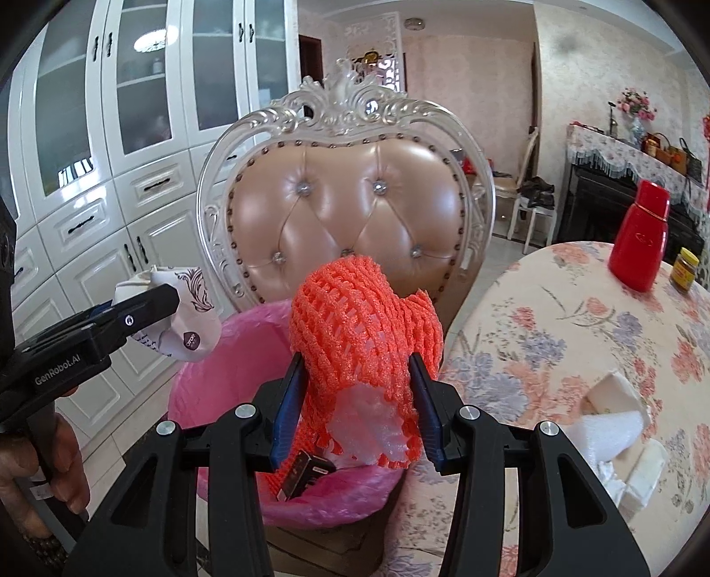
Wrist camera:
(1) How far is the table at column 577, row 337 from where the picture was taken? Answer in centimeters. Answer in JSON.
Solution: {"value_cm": 28.8}
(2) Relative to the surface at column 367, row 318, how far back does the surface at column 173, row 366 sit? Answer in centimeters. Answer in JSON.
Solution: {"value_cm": 106.6}
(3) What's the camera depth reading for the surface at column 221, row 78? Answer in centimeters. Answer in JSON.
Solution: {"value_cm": 88.5}
